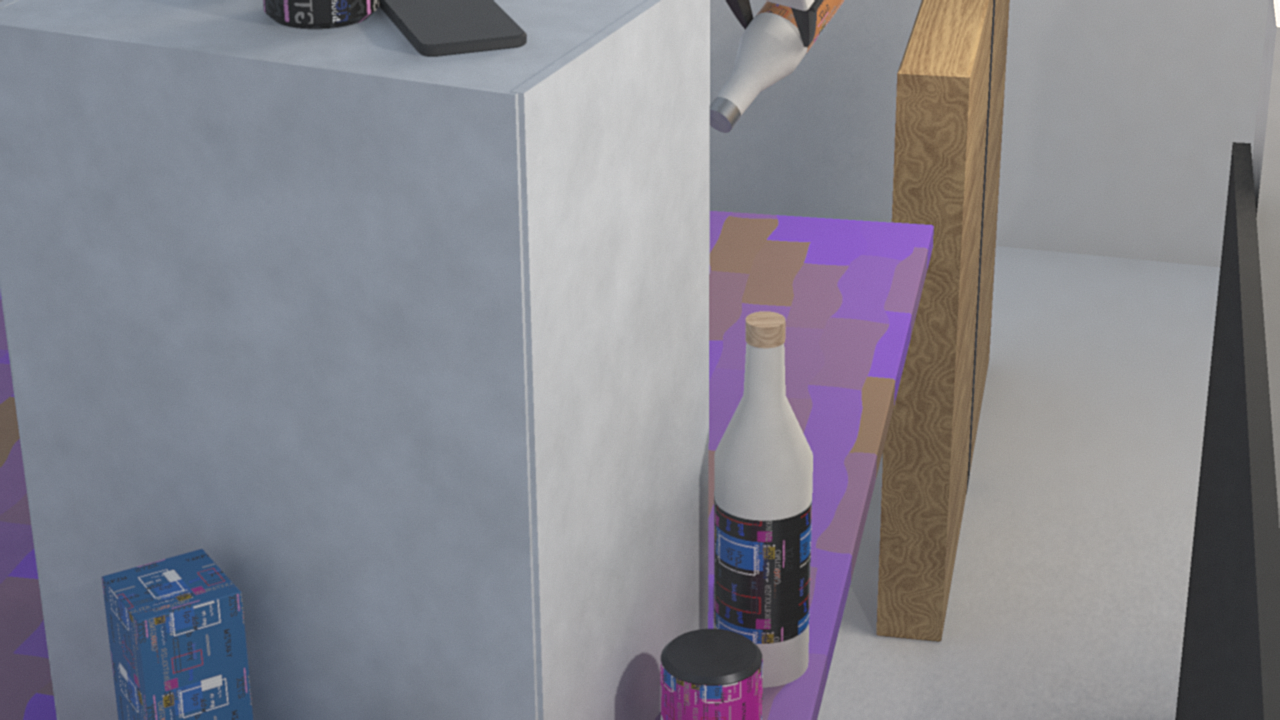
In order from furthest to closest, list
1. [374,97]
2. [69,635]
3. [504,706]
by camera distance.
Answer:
[69,635]
[504,706]
[374,97]

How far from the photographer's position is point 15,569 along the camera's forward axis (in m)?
2.092

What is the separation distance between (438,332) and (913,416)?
5.170ft

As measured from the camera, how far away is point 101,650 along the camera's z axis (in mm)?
1810

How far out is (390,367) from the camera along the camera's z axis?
1595mm

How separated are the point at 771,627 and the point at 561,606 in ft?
0.913

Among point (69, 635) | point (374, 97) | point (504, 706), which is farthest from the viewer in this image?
point (69, 635)

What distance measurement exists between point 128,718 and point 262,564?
0.468ft

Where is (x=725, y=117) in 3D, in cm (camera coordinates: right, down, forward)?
(7.9, -22.5, 224.5)

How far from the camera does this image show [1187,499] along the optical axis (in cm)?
355.3

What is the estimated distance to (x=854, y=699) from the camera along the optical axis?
307.8cm

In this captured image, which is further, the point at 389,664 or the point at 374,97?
the point at 389,664

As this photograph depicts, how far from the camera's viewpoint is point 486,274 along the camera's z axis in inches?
60.40

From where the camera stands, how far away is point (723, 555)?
1.880 m

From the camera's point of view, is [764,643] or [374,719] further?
[764,643]

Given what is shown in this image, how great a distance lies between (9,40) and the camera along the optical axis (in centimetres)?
161.6

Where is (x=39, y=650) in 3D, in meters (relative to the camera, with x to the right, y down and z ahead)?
(-0.489, 0.236, 1.972)

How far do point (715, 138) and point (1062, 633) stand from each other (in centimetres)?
156.2

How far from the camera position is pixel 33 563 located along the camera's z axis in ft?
6.892

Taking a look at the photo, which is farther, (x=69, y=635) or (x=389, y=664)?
(x=69, y=635)

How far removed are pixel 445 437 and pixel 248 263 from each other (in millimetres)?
175

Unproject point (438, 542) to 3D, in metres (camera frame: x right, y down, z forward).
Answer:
(-0.136, 0.123, 1.637)

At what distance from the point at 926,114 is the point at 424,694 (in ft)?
4.596
